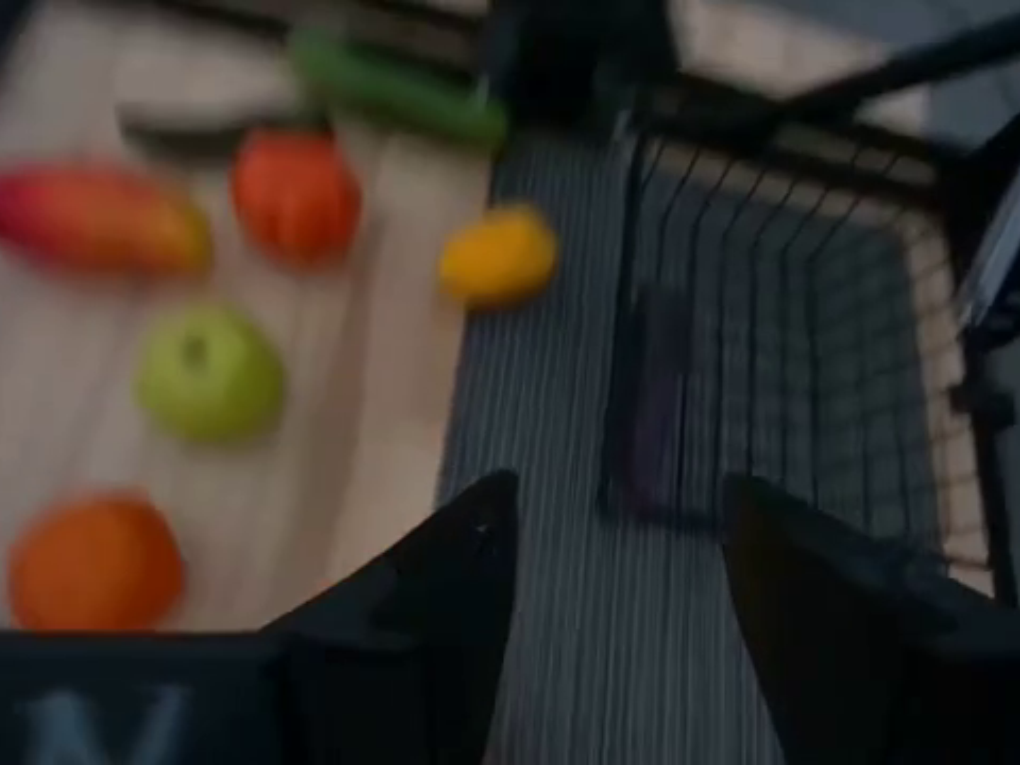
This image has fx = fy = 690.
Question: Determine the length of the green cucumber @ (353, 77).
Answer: around 15.9 cm

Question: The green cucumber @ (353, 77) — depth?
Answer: around 47.7 cm

